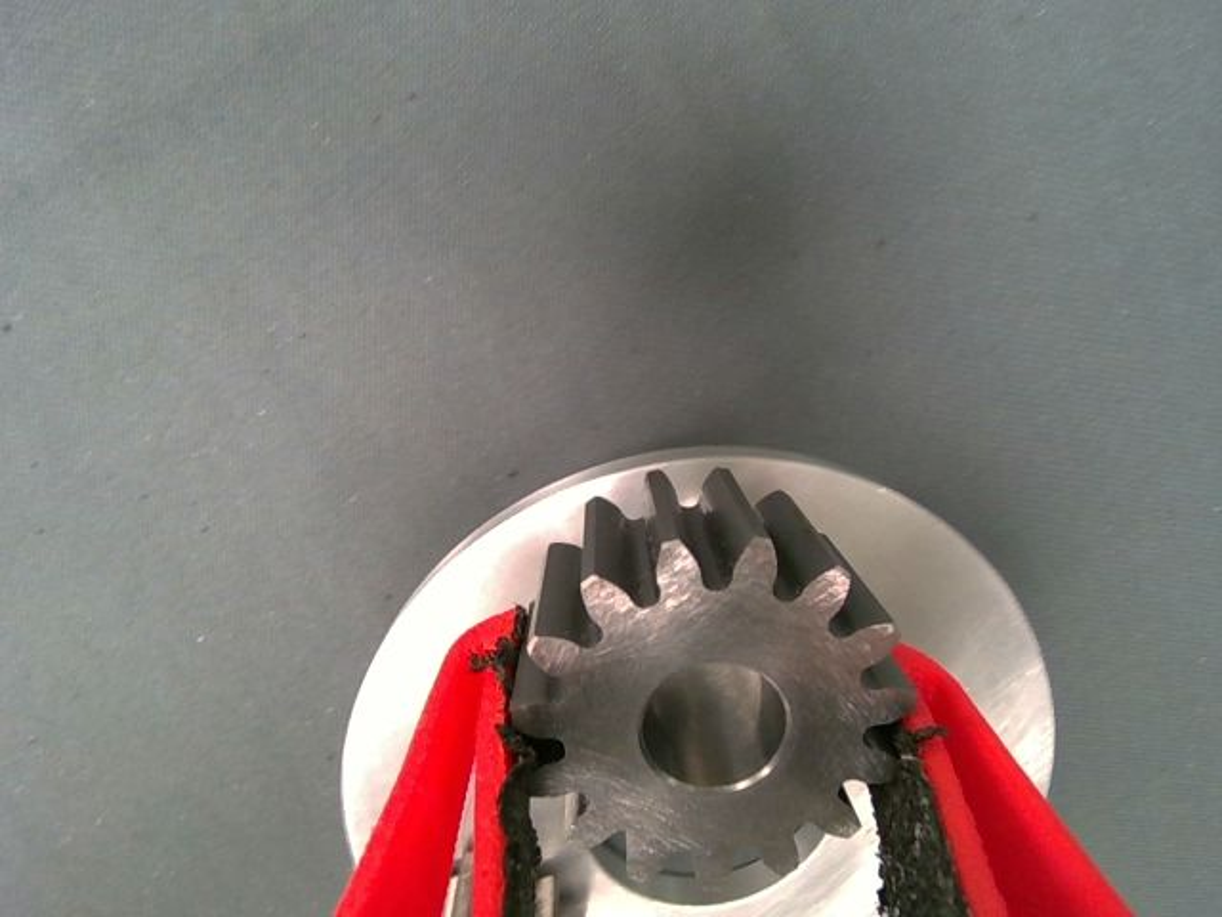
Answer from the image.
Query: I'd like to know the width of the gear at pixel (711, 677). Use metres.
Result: 0.037 m
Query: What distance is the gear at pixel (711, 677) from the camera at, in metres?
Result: 0.083 m
